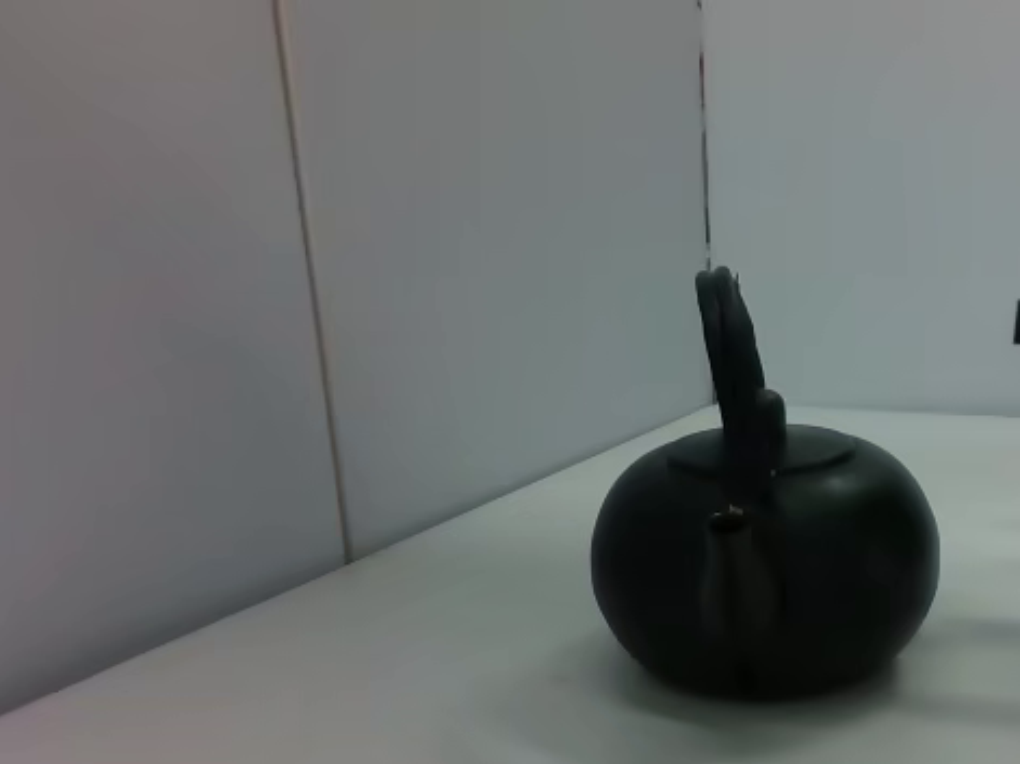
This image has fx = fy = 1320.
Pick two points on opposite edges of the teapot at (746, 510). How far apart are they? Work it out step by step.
True size ≈ 11.4 cm
Opposite edges: (613, 630), (835, 431)
Size in the image = √((835 - 613)² + (630 - 431)²) = 298 px
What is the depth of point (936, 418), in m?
0.93
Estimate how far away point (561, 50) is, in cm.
80.3
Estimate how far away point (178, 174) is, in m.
0.57
